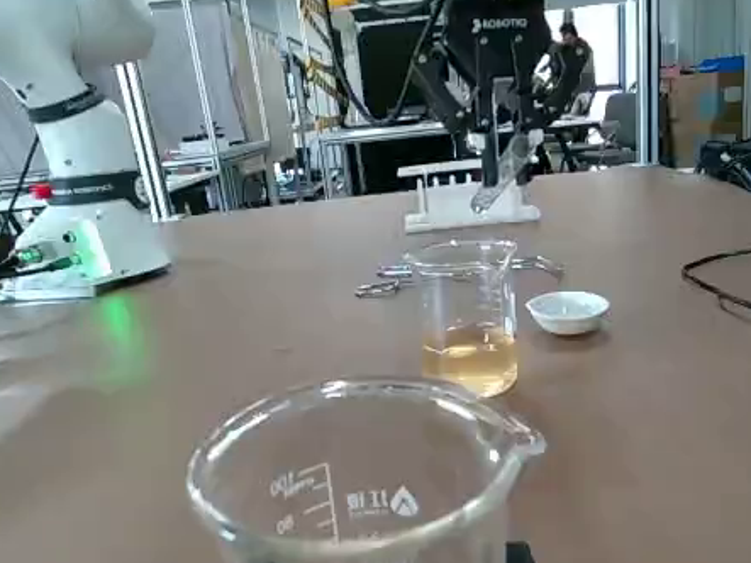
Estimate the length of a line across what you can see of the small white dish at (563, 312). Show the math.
Actual size ≈ 5.9 cm
Edges: (531, 313), (604, 313)
Size in the image = 604 - 531 = 73 px
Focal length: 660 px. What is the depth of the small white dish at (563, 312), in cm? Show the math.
Depth = focal length × actual size / size in the image = 660 × 5.9 / 73 = 53.3 cm
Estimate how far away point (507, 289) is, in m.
0.463
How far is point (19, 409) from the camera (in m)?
0.525
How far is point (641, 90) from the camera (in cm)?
148.8
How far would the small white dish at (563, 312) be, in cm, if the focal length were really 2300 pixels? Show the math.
Depth = focal length × actual size / size in the image = 2300 × 5.9 / 73 = 185.9 cm
